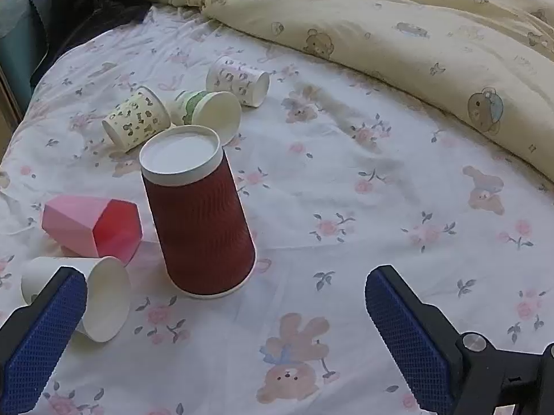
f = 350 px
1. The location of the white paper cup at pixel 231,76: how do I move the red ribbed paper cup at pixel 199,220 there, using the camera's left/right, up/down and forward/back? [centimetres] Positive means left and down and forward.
(-2.7, -16.7, 22.9)
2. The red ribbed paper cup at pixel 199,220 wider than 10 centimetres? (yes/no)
No.
